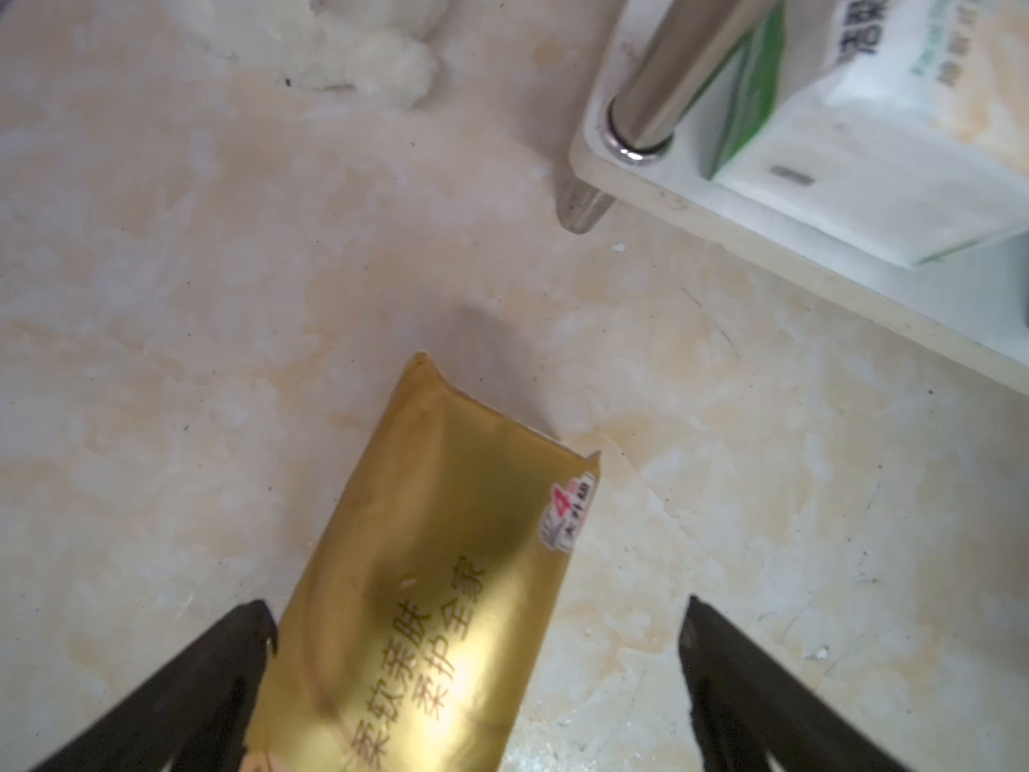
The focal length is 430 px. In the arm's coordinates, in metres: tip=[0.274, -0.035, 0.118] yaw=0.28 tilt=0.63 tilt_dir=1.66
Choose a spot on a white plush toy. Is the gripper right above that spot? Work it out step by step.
White plush toy: at (331, 44)
Where the gripper would land: (453, 582)
Error right in the picture ≈ -0.046 m
Error up in the picture ≈ 0.186 m
Picture right, in the arm's axes = (cos(yaw), sin(yaw)) = (cos(0.28), sin(0.28)) = (0.961, 0.276)
Picture up, in the arm's axes = (-sin(yaw), cos(yaw)) = (-0.276, 0.961)
Move = error right · picture right + error up · picture up = -0.046 · (0.961, 0.276) + 0.186 · (-0.276, 0.961) = (-0.096, 0.166) m
Target = tip + move = (0.274, -0.035) + (-0.096, 0.166) = (0.178, 0.131) m
Length of the move = √((-0.096)² + 0.166²) = 0.192 m
Lined up (within 0.02 m)? 0.192 ≥ 0.02, so no
